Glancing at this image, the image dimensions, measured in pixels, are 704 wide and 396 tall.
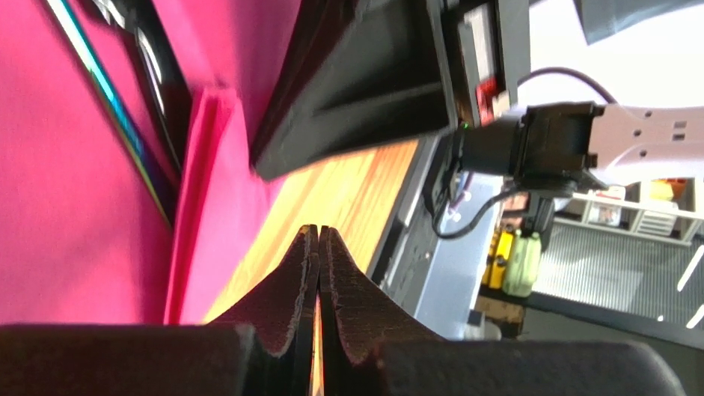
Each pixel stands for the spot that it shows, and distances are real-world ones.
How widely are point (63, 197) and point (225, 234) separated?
6.5 cm

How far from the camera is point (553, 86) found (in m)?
0.568

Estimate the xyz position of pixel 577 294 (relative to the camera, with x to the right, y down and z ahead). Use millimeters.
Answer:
(1858, 793, 4156)

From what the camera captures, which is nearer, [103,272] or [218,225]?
[103,272]

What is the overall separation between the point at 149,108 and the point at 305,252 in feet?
0.231

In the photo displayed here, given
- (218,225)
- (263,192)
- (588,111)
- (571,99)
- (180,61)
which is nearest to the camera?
(180,61)

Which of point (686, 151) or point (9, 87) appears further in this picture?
point (686, 151)

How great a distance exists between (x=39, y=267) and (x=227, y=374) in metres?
0.116

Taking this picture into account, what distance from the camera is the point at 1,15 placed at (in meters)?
0.101

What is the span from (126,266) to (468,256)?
2.301 feet

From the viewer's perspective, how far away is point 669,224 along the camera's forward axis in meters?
4.206

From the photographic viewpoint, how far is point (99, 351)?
0.032 metres

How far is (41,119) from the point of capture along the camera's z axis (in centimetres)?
11.5

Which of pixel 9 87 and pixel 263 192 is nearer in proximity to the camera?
pixel 9 87

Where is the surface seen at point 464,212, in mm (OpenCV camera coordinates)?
(138, 17, 612)

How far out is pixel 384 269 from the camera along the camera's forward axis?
0.405m

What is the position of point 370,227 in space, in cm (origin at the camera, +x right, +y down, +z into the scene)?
(1.3, 2.1, 35.7)

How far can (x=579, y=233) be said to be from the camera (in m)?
4.378

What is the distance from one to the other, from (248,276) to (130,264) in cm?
7.1

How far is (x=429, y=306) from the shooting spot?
0.580 meters

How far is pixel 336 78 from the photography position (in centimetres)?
16.8

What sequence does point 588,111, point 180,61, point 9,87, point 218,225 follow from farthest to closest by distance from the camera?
point 588,111 > point 218,225 > point 180,61 > point 9,87

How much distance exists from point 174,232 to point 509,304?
4.400 metres
